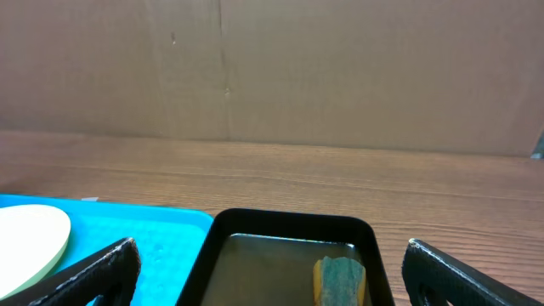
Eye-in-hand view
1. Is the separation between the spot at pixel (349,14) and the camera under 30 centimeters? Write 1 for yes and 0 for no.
0
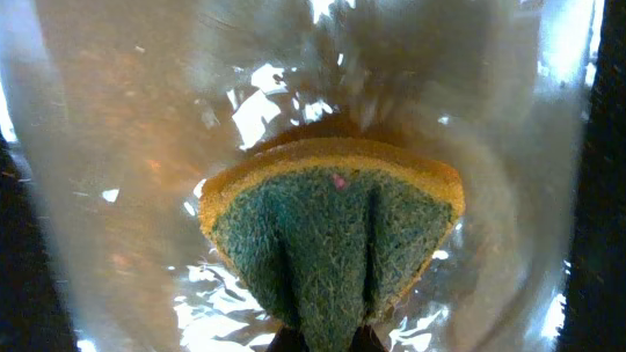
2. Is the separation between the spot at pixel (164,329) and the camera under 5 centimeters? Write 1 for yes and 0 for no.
0
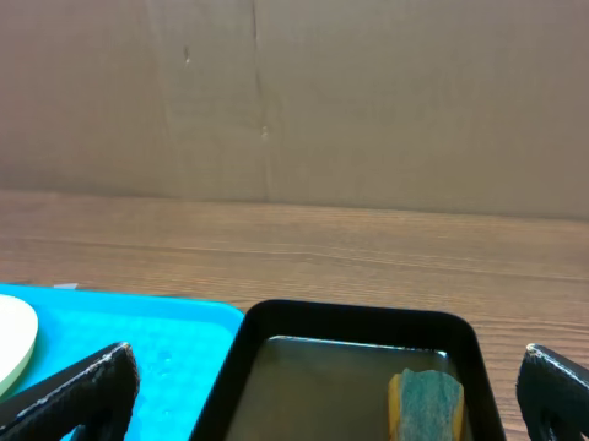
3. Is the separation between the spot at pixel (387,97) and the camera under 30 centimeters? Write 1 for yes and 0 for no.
0
